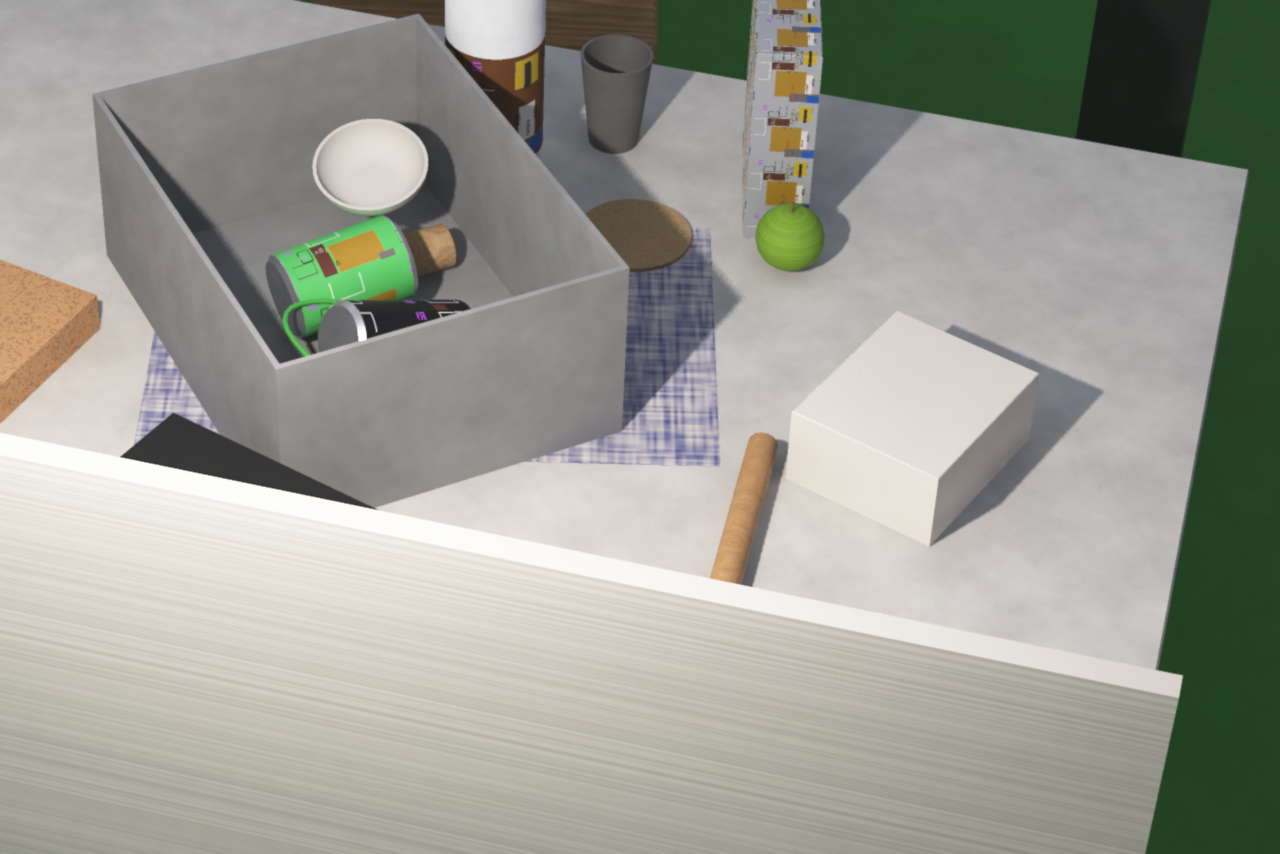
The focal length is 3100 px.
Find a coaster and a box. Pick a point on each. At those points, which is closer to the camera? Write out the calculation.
Coaster: pixel (643, 232), depth ≈ 275.7 cm
Box: pixel (911, 427), depth ≈ 246.3 cm
Comparison: 246.3 < 275.7
Closer to the camera: box
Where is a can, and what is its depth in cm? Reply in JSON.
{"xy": [342, 271], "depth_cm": 257.1}
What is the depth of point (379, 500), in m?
2.47
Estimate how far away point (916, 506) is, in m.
2.45
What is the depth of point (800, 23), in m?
2.67
